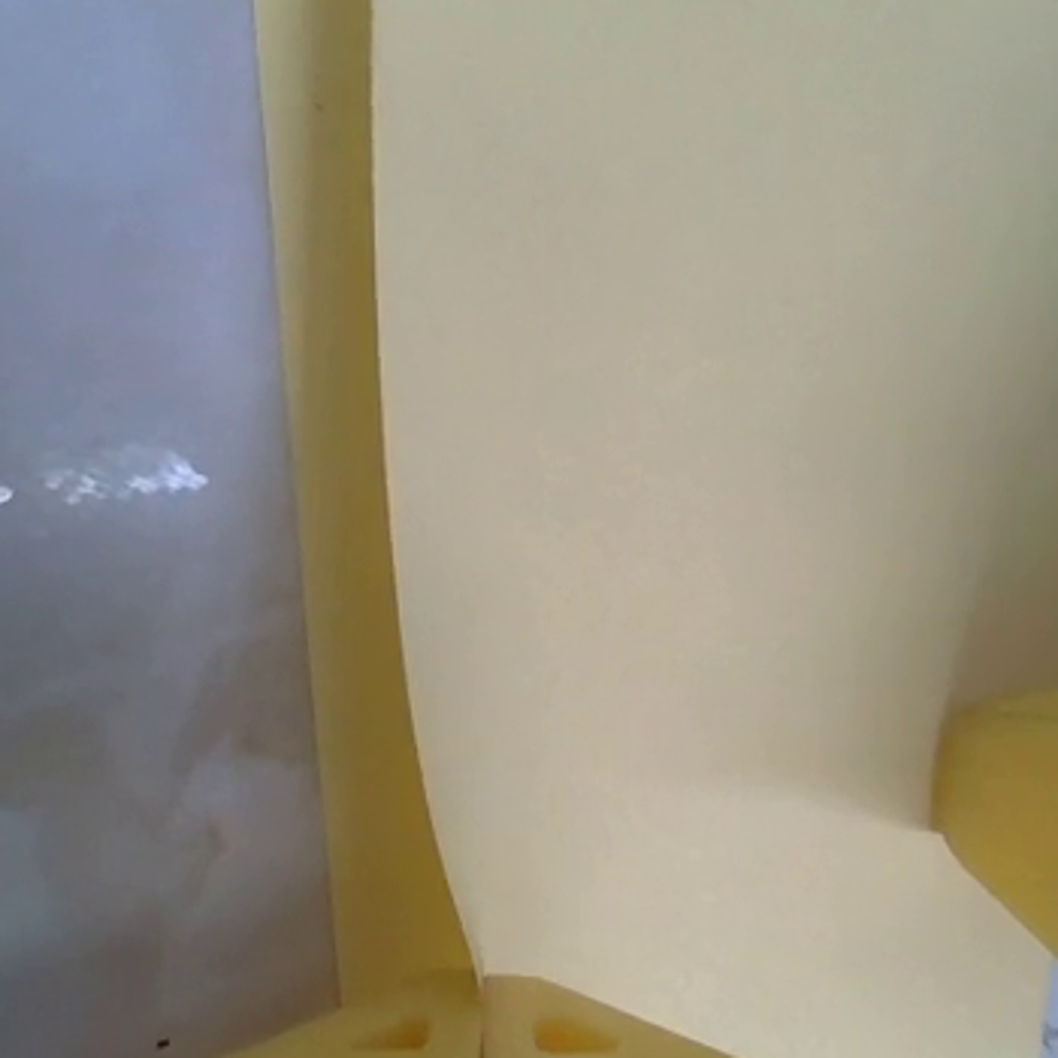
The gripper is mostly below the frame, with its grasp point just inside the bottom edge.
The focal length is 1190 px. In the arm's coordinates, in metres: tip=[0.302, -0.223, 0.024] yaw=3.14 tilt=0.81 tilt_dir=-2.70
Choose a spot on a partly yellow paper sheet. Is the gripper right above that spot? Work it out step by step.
Partly yellow paper sheet: at (748, 149)
Where the gripper would land: (409, 992)
Gap right in the picture ≈ 0.042 m
Gap up in the picture ≈ 0.075 m
Picture right, in the arm's axes = (cos(yaw), sin(yaw)) = (cos(3.14), sin(3.14)) = (-1.000, 0.002)
Picture up, in the arm's axes = (-sin(yaw), cos(yaw)) = (-0.002, -1.000)
Move = gap right * picture right + gap up * picture up = 0.042 * (-1.000, 0.002) + 0.075 * (-0.002, -1.000) = (-0.042, -0.075) m
Target = tip + move = (0.302, -0.223) + (-0.042, -0.075) = (0.260, -0.298) m
Length of the move = sqrt((-0.042)^2 + (-0.075)^2) = 0.086 m
Lined up (within 0.02 m)? 0.086 >= 0.02, so no
